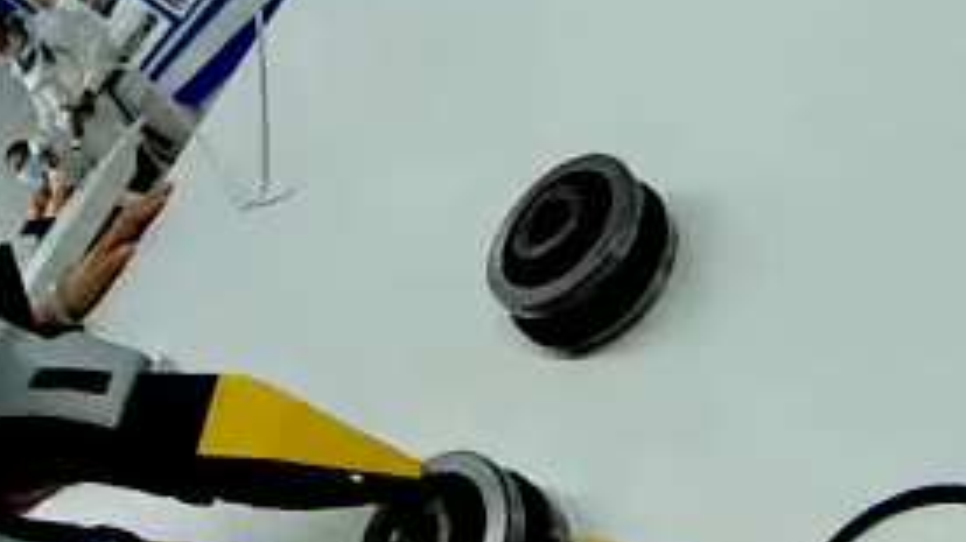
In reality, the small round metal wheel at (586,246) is 4.0 centimeters wide.
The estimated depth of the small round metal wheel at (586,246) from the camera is 14.8 centimeters.
